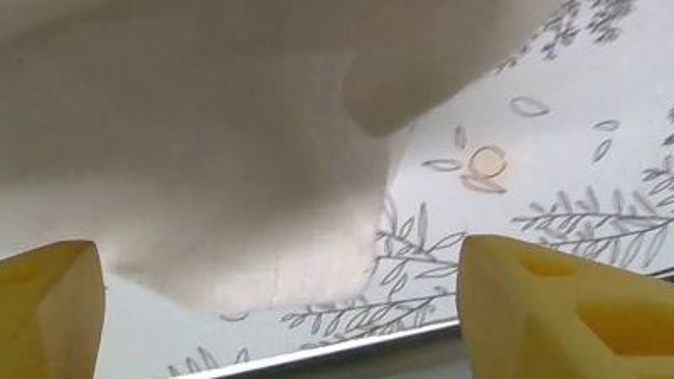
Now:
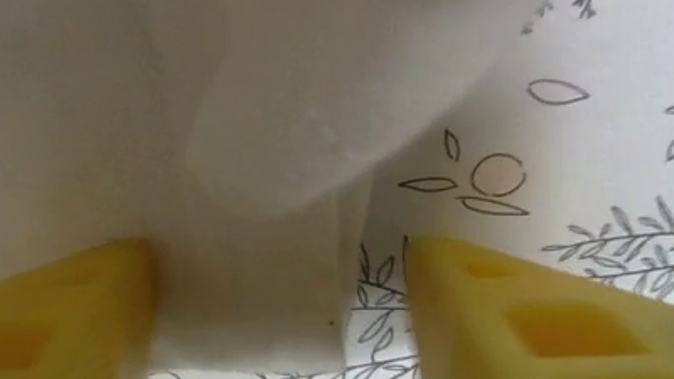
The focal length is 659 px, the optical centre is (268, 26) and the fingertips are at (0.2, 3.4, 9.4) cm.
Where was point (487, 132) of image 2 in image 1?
[483, 130]
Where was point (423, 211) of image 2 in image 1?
[437, 184]
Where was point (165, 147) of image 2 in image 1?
[281, 101]
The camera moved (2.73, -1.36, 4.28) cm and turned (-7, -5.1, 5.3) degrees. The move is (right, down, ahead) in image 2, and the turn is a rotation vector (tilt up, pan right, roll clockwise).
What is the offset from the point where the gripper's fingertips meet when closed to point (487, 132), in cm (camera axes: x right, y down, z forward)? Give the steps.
In image 1: (483, 130)
Lens distortion: small
With the camera's turn undone = (483, 130) rotated by (7, 5.1, -5.3) degrees = (553, 27)
Disparity in y = 27 - 132 = -105 px
Pixels from centre = 27 - 26 = 1 px
Depth = (focal length · move down - pixels from centre · move ahead) / disparity = (659 · (-1.36) - 1 · 4.28) / (-105) = (-896.24 - 4.28) / (-105) = -900.52 / (-105) = 8.6 cm
Right of the camera = (x - centre x) · depth / focal length = (487 - 268) · 8.6 / 659 = 2.9 cm
Down from the camera = (y - centre y) · depth / focal length = (132 - 26) · 8.6 / 659 = 1.4 cm
From the fingertips = (right, down, depth) - fingertips = (2.9, 1.4, 8.6) - (0.2, 3.4, 9.4) = (2.7, -2.0, -0.8) cm
Would closing now pinch that exact spot? no
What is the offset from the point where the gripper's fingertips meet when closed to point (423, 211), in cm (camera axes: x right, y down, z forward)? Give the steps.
In image 1: (437, 184)
Lens distortion: small
With the camera's turn undone = (437, 184) rotated by (7, 5.1, -5.3) degrees = (507, 85)
Disparity in y = 85 - 211 = -126 px
Pixels from centre = 85 - 26 = 59 px
Depth = (focal length · move down - pixels from centre · move ahead) / disparity = (659 · (-1.36) - 59 · 4.28) / (-126) = (-896.24 - 252.52) / (-126) = -1148.76 / (-126) = 9.1 cm
Right of the camera = (x - centre x) · depth / focal length = (423 - 268) · 9.1 / 659 = 2.1 cm
Down from the camera = (y - centre y) · depth / focal length = (211 - 26) · 9.1 / 659 = 2.6 cm
From the fingertips = (right, down, depth) - fingertips = (2.1, 2.6, 9.1) - (0.2, 3.4, 9.4) = (1.9, -0.8, -0.3) cm
Would closing now pinch that exact spot? yes
